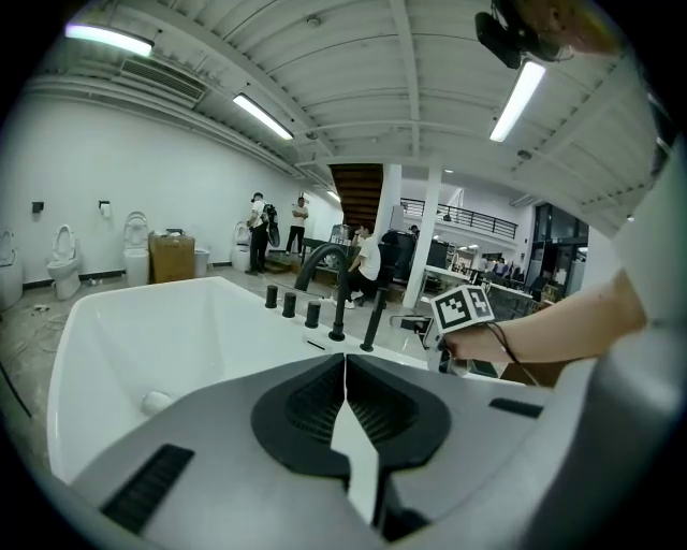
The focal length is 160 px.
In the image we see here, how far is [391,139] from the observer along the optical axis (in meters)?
2.36

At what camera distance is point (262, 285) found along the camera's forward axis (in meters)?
2.66

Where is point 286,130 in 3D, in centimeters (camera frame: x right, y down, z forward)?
(-92.5, -236.7, 205.0)

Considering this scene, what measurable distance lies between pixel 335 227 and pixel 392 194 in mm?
1721

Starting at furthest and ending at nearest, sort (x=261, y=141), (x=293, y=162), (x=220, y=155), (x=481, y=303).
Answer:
(x=293, y=162)
(x=261, y=141)
(x=220, y=155)
(x=481, y=303)

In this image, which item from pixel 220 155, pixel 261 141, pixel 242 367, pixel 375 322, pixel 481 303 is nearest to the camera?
pixel 481 303

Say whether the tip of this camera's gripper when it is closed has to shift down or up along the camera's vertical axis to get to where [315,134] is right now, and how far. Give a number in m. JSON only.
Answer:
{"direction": "up", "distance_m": 2.365}

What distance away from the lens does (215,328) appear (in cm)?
70.8

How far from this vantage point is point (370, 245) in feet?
7.64

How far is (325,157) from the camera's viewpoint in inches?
125.55

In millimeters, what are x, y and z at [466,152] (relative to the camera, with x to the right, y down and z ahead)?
(2163, -2155, 2011)

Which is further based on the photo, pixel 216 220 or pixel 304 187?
pixel 304 187

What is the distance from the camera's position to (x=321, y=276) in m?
3.39

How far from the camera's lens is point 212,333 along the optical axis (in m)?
0.69

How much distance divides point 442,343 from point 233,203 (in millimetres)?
4063

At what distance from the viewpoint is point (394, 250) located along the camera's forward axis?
2.78 meters

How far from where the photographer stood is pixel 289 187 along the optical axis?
13.858 feet

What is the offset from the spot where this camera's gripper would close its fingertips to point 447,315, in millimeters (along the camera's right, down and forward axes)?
(174, 17, 140)

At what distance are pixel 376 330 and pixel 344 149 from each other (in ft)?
12.54

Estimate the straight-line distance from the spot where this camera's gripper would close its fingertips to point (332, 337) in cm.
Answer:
41.5

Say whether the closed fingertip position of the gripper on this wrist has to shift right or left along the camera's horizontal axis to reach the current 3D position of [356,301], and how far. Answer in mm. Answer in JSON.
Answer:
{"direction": "right", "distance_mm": 224}

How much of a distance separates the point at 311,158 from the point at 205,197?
248.4 cm

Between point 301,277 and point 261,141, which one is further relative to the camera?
point 261,141

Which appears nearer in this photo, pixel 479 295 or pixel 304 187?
pixel 479 295

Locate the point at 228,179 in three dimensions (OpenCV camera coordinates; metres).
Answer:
(-2.357, -1.961, 2.647)

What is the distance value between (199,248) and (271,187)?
7.553 ft

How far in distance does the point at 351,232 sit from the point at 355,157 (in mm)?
1892
